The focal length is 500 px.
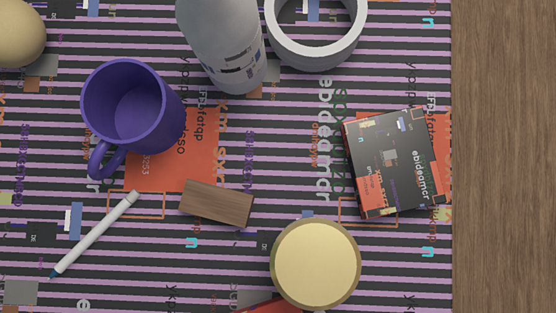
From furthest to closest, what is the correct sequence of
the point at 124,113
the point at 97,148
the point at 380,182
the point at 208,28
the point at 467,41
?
the point at 467,41
the point at 124,113
the point at 380,182
the point at 97,148
the point at 208,28

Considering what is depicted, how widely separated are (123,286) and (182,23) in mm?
264

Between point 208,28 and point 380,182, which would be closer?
point 208,28

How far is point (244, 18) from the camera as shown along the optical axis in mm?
350

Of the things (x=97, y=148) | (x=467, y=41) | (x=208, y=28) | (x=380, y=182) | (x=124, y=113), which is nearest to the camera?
(x=208, y=28)

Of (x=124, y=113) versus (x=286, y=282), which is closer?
(x=286, y=282)

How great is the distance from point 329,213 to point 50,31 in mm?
336

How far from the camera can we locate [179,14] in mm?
352

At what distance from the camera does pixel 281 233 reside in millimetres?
363

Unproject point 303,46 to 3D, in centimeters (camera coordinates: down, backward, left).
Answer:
(-9.9, -45.2, -2.3)

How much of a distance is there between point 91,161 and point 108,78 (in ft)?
0.252

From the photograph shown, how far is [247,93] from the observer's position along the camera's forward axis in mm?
498

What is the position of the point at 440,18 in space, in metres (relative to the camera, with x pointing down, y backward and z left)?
(-0.137, -0.500, -0.162)

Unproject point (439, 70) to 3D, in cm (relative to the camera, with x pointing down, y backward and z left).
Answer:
(-8.4, -49.4, -15.9)

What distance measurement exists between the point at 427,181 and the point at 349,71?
0.131m

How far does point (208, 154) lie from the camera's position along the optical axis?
0.492m

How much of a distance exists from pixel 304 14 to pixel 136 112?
194 mm

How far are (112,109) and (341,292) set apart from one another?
0.927ft

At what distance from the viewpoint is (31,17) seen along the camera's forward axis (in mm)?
465

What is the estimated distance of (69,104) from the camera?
50.2 centimetres

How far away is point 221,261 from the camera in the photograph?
0.479 m

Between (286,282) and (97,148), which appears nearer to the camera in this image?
(286,282)

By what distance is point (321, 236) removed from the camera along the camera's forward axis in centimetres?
35.9
